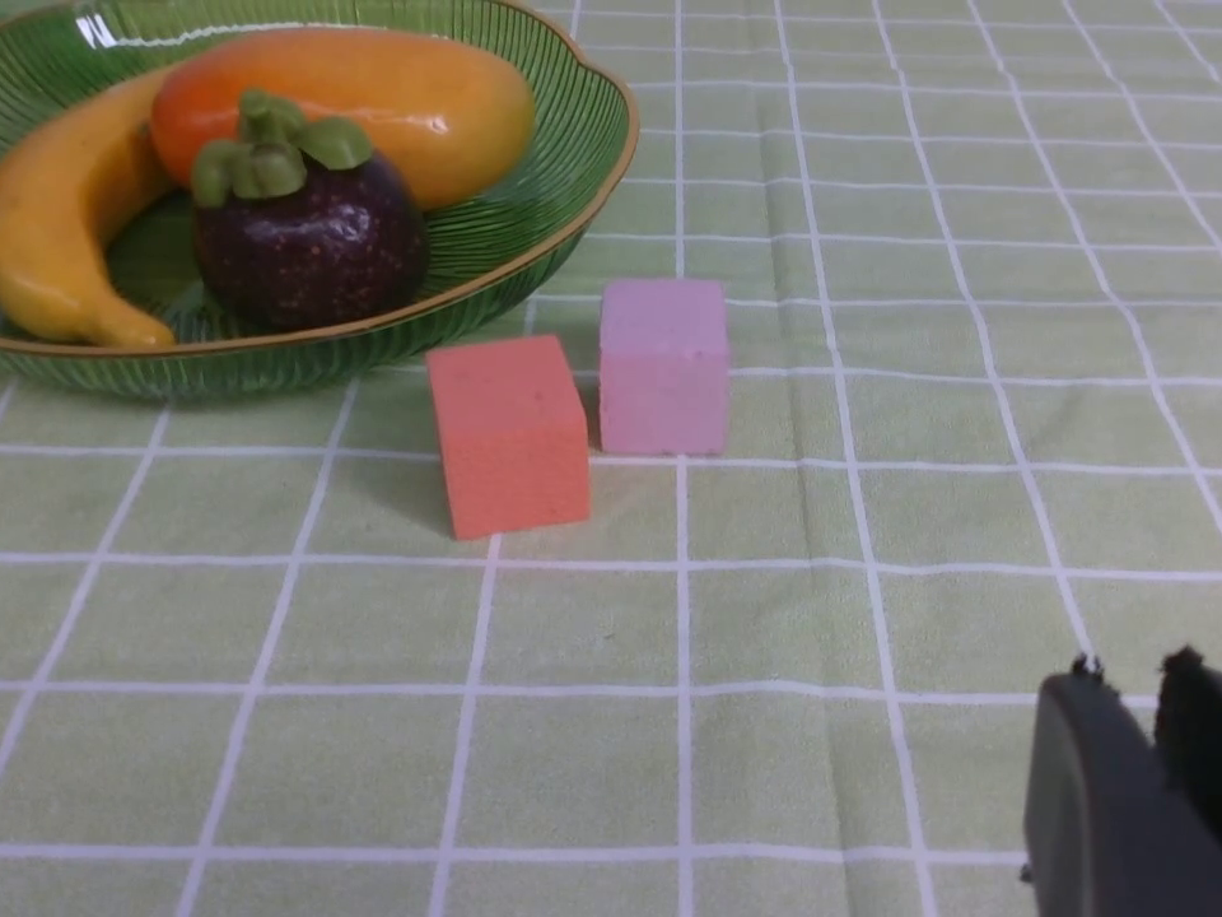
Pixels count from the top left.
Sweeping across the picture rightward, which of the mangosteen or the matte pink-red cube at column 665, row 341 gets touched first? the mangosteen
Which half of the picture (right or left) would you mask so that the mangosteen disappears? left
